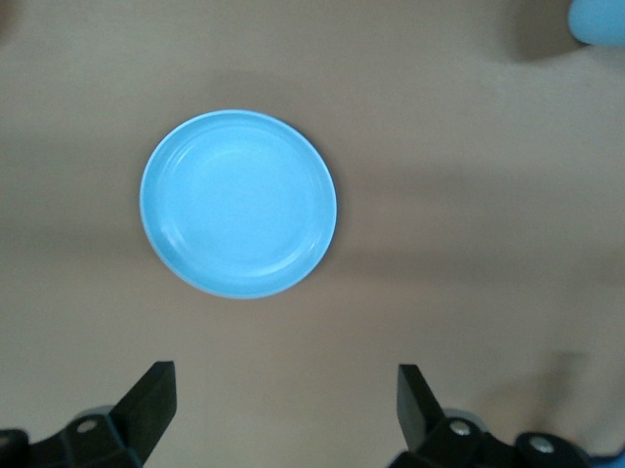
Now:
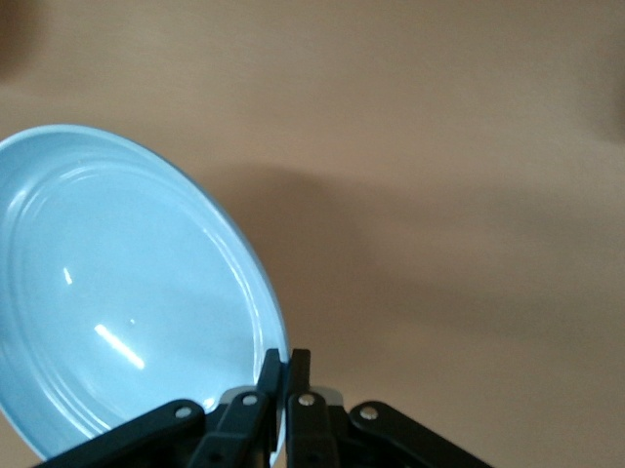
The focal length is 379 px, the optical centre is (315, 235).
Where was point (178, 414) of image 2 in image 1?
on the gripper
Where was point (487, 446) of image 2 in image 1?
[436, 325]
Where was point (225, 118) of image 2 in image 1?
[191, 69]
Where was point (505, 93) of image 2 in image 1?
[414, 30]
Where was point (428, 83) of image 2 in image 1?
[353, 26]
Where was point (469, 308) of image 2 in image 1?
[407, 210]
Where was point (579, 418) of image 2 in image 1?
[501, 291]
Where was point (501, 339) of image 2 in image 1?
[435, 234]
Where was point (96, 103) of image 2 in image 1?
[75, 66]
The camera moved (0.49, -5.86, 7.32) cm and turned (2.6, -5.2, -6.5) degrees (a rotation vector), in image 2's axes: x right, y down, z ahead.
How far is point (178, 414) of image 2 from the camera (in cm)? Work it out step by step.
Match in image 1: it moves with the camera, so can't triangulate
Estimated depth ≈ 10.8 cm
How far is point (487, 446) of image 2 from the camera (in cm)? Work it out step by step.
Match in image 1: (436, 325)
Lens distortion: small
Corrected for the turn = (436, 325) rotated by (-2.6, 5.2, 6.5) degrees = (464, 362)
Disparity in y = 362 - 446 = -84 px
Pixels from centre = 362 - 235 = 127 px
Depth = (focal length · move down - pixels from centre · move ahead) / disparity = (379 · (-5.86) - 127 · 7.32) / (-84) = (-2220.94 - 929.64) / (-84) = -3150.58 / (-84) = 37.5 cm
